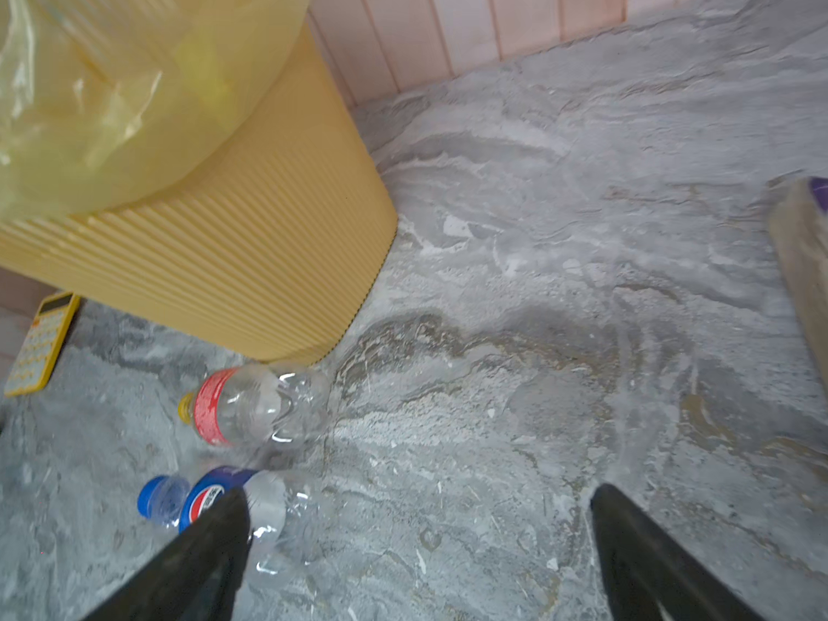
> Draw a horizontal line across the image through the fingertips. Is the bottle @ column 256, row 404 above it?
yes
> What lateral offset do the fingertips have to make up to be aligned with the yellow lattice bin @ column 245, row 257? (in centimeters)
10.5 left
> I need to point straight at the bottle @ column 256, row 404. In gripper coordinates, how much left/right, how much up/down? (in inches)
4.4 left and 3.7 down
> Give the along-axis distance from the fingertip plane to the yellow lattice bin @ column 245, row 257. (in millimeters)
155
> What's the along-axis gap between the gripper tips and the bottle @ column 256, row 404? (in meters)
0.140
